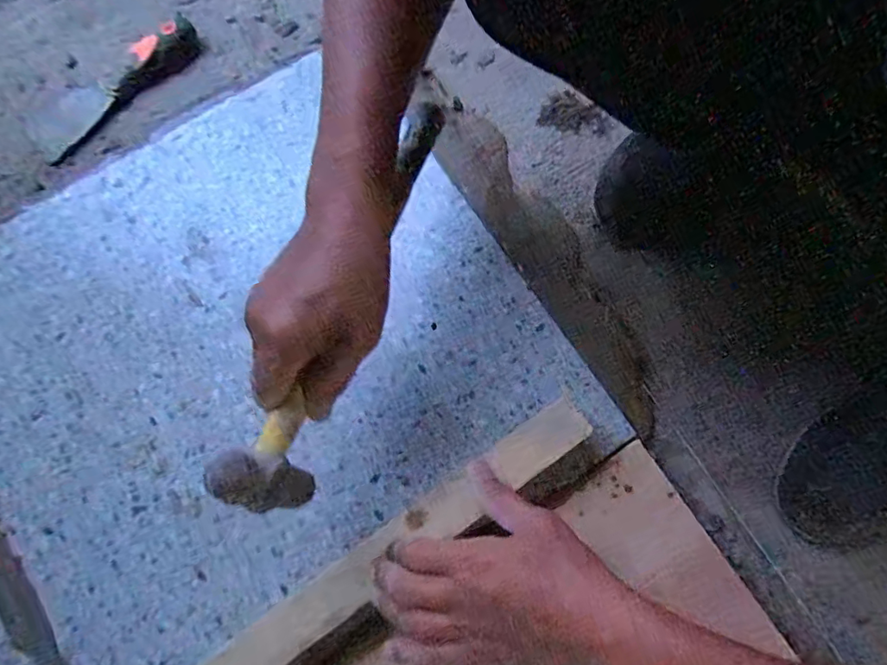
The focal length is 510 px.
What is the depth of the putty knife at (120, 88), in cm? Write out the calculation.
Opposite edges: (35, 145), (192, 23)
Actual size across the view ≈ 21.5 cm
Size in pixels = √((192 - 35)² + (145 - 23)²) = 199 px
Depth = focal length · actual size / size in pixels = 510 · 21.5 / 199 = 55.1 cm
